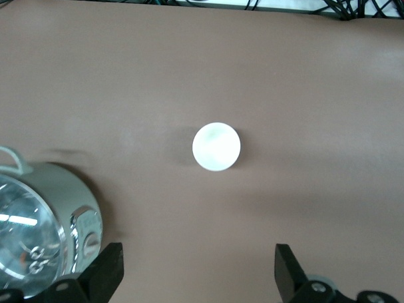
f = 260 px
lateral move to align with the kettle seen at (37, 227) = left: 30.5 cm
